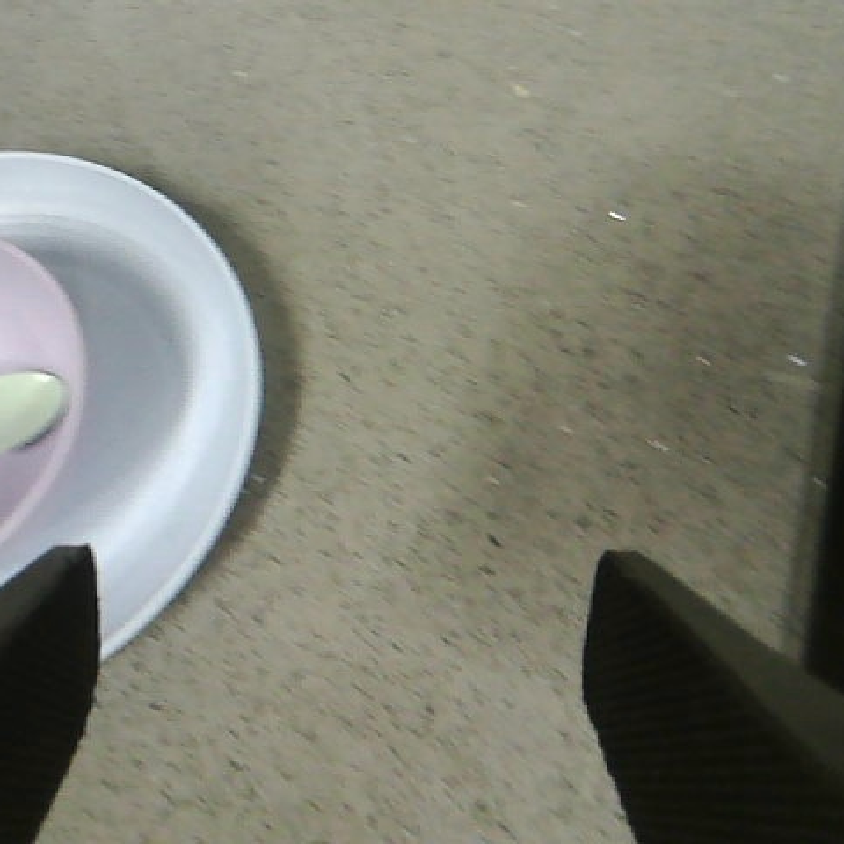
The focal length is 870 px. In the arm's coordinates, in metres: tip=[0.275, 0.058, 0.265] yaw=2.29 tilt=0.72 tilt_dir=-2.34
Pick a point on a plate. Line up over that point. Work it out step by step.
Plate: pixel (145, 493)
Where the gripper would land: (380, 663)
Error right in the image ≈ -0.088 m
Error up in the image ≈ 0.060 m
Image right, in the arm's axes = (cos(yaw), sin(yaw)) = (cos(2.29), sin(2.29)) = (-0.659, 0.752)
Image up, in the arm's axes = (-sin(yaw), cos(yaw)) = (-0.752, -0.659)
Move = error right × image right + error up × image up = -0.088 × (-0.659, 0.752) + 0.060 × (-0.752, -0.659) = (0.013, -0.106) m
New position = tip + move = (0.275, 0.058) + (0.013, -0.106) = (0.288, -0.048) m
Distance to move = √(0.013² + (-0.106)²) = 0.107 m
Lined up to begin with (within 0.02 m)? 0.107 ≥ 0.02, so no
